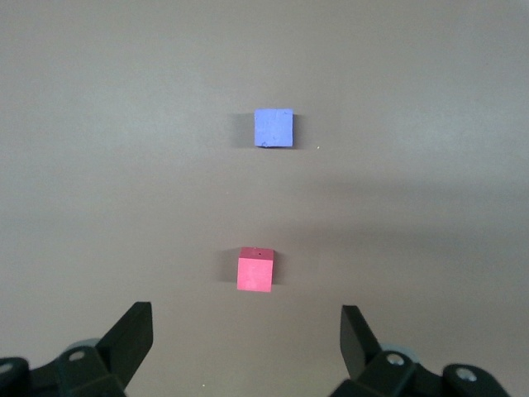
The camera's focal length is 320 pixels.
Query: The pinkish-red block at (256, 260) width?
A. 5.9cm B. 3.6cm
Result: A.
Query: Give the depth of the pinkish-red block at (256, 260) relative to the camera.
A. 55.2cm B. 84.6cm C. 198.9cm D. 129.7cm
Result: A.
